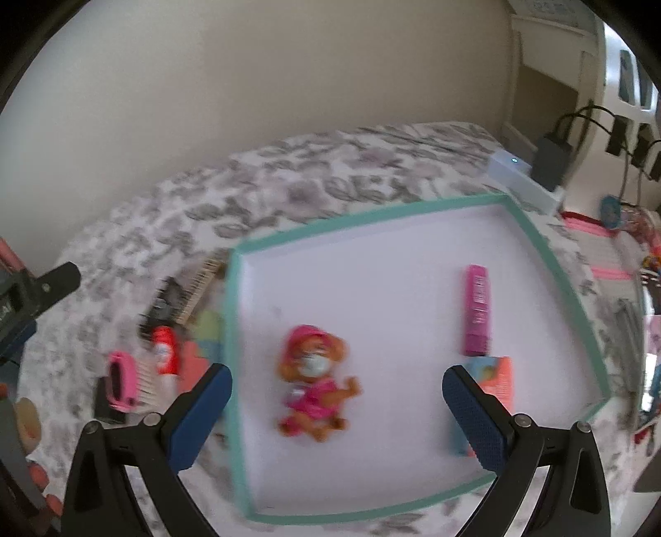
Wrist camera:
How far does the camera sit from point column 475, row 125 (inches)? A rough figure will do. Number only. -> 14
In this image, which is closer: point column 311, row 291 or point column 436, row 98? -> point column 311, row 291
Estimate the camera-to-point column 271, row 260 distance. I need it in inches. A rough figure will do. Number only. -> 10
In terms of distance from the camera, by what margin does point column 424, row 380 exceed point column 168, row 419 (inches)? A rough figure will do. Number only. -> 4
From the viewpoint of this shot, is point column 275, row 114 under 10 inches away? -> no
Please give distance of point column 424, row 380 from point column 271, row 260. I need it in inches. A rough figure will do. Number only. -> 7
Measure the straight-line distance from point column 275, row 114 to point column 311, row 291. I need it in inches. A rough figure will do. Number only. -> 15
